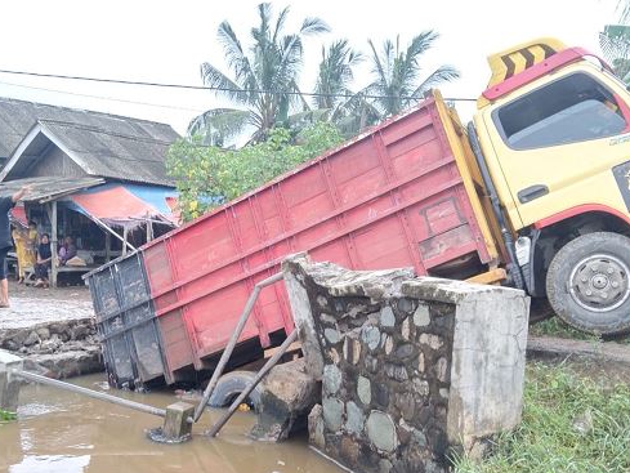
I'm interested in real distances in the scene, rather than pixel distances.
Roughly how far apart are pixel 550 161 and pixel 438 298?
110 inches

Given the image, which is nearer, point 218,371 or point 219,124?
point 218,371

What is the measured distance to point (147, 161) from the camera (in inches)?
774

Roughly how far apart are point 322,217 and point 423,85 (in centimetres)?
2063

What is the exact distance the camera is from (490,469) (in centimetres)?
390

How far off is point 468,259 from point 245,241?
88.2 inches

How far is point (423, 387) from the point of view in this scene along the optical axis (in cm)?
436

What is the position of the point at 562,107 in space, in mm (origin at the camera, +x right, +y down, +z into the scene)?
(2299, -1201, 6548)

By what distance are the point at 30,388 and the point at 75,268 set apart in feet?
29.8

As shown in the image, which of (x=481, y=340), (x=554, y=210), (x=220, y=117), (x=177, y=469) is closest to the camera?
(x=481, y=340)

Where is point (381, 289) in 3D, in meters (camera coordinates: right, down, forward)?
(0.46, 0.36, 4.78)

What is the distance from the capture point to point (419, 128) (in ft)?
21.3

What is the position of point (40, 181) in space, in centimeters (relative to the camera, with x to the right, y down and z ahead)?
(-723, -146, 1784)

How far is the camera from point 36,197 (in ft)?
49.5

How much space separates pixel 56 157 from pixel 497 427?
56.6 feet

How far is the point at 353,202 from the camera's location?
6663 millimetres

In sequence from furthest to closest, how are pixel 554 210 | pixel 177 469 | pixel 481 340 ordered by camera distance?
1. pixel 554 210
2. pixel 177 469
3. pixel 481 340

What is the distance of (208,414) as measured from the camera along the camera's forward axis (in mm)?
6899

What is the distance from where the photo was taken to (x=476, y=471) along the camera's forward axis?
152 inches

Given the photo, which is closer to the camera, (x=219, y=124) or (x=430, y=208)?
(x=430, y=208)

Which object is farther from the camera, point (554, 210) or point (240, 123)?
point (240, 123)

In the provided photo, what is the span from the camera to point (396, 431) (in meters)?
4.61

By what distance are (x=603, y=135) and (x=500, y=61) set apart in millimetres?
1296
